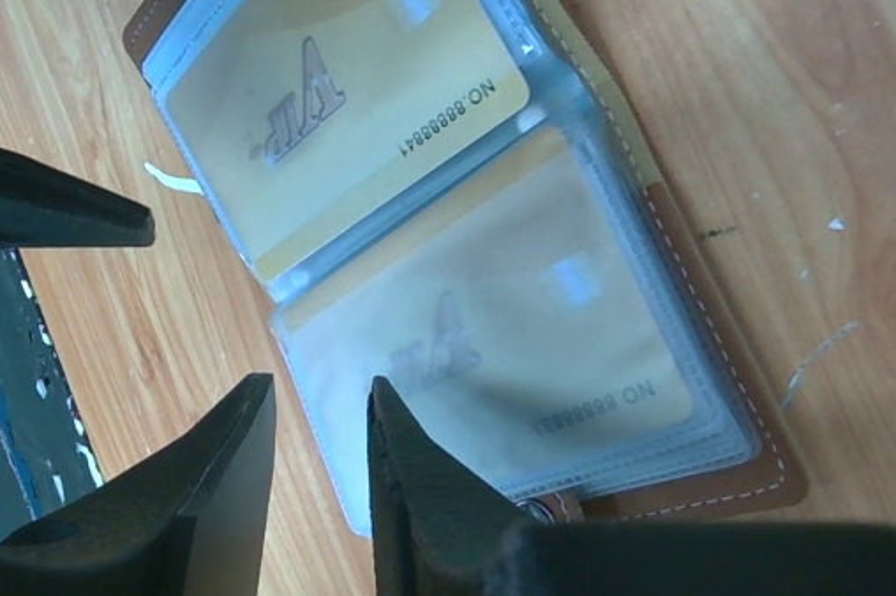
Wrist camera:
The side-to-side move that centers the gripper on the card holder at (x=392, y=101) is 1.5 centimeters right.
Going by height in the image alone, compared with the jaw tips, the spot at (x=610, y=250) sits higher.
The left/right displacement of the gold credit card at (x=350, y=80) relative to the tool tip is 0.7 centimeters right.
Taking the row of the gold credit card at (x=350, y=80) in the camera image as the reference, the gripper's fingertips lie below it.
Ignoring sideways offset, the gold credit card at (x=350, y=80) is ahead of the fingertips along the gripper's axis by 5.0 centimeters.
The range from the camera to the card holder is 14.8 centimeters.
